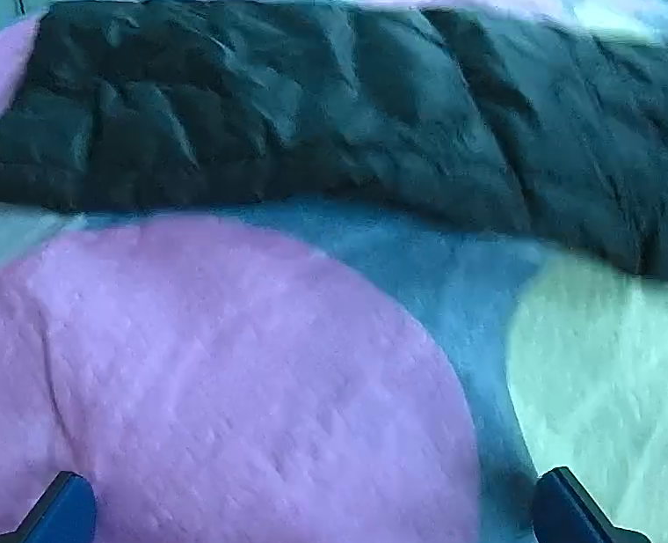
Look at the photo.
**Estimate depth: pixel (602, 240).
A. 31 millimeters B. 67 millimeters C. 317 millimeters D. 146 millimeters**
D

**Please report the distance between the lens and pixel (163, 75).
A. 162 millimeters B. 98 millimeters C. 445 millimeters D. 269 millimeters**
A

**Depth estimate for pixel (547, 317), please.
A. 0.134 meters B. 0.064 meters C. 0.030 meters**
A

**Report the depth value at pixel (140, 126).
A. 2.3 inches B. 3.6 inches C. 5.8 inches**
C

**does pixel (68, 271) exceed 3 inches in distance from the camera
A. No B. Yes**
B

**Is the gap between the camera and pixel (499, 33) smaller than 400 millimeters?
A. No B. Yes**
B

